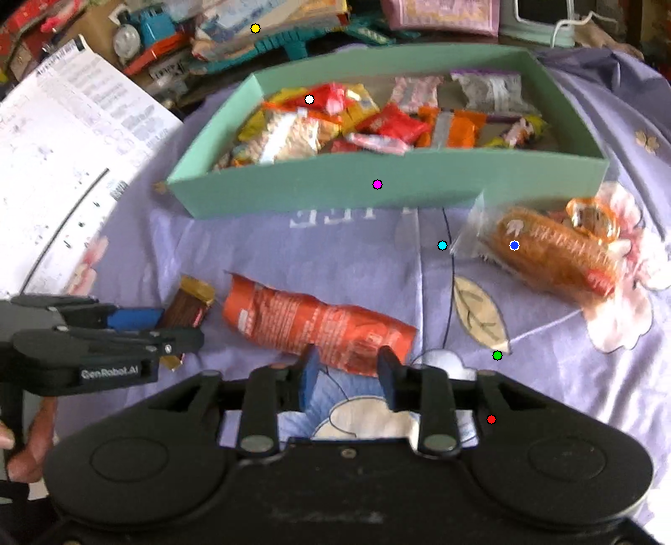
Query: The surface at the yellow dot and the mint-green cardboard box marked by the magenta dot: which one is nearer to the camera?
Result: mint-green cardboard box marked by the magenta dot
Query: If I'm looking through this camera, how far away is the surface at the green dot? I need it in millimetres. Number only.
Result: 169
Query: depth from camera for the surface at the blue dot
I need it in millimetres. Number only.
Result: 175
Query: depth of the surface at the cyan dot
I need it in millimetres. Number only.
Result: 219
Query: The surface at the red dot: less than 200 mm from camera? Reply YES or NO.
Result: YES
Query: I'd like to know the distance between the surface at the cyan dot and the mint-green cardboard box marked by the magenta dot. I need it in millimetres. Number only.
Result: 67
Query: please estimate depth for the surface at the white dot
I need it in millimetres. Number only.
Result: 276
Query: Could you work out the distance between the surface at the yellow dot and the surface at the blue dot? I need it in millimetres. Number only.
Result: 576
